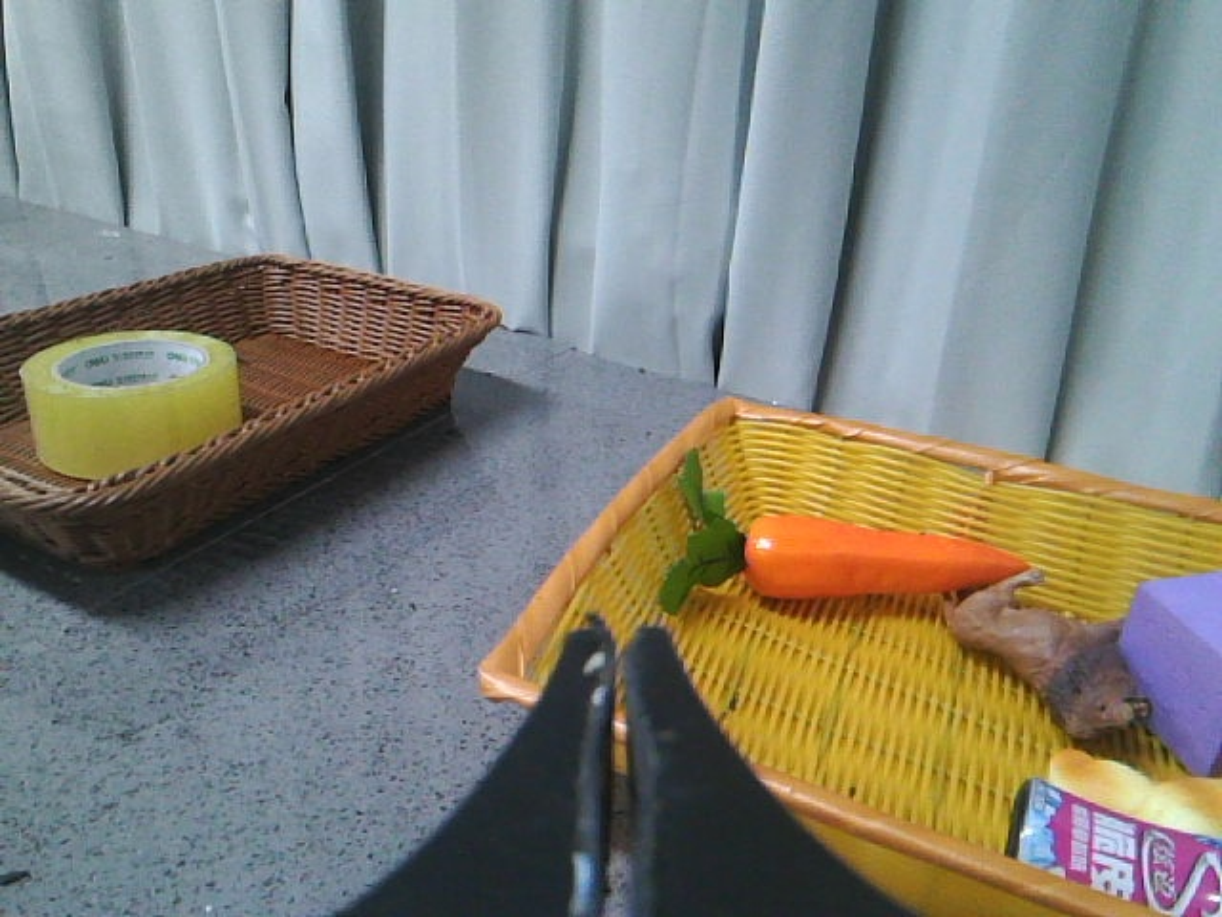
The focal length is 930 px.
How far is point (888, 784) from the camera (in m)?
0.36
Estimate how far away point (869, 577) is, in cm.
45.2
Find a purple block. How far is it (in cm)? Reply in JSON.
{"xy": [1173, 625], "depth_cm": 38.3}
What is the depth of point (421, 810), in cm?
34.6
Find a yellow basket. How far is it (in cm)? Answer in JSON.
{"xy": [892, 736], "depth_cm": 38.8}
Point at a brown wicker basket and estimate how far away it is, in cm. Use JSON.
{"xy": [346, 352], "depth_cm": 71.0}
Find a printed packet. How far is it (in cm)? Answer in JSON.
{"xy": [1159, 868], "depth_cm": 28.4}
